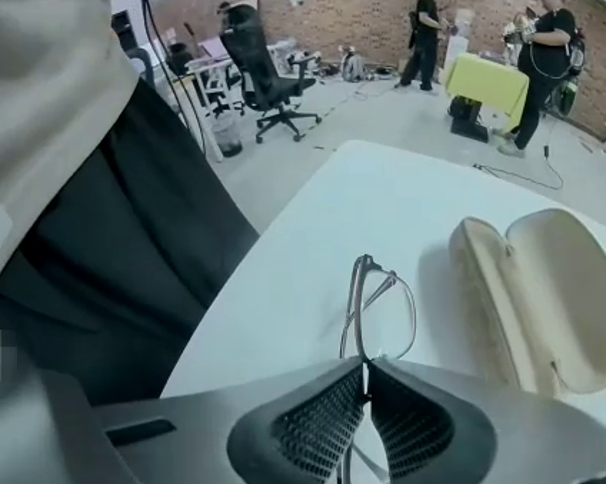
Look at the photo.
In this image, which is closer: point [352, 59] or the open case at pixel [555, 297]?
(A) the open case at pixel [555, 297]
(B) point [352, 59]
A

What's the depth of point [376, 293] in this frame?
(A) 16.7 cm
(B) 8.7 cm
A

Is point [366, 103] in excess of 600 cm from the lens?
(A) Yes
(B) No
B

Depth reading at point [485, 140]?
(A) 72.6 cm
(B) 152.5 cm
B

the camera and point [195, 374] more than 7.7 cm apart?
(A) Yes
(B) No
A

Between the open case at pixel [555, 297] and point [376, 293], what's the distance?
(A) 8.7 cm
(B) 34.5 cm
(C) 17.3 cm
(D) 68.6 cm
C

